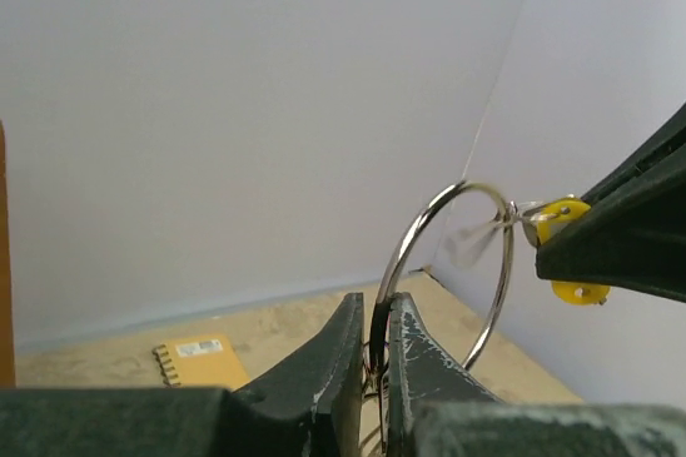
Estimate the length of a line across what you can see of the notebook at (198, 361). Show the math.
Real size ~ 8.7 cm
Endpoints: (158, 361), (239, 361)
Size in pixels = 239 - 158 = 81 px
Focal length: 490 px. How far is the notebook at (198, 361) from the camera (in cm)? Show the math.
Distance = focal length * real size / size in pixels = 490 * 8.7 / 81 = 52.6 cm
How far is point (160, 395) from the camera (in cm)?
3.5
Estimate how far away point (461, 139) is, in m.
0.86
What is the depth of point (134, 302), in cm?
60.8
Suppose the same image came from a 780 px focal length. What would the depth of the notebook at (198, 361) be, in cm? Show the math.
Distance = focal length * real size / size in pixels = 780 * 8.7 / 81 = 83.8 cm
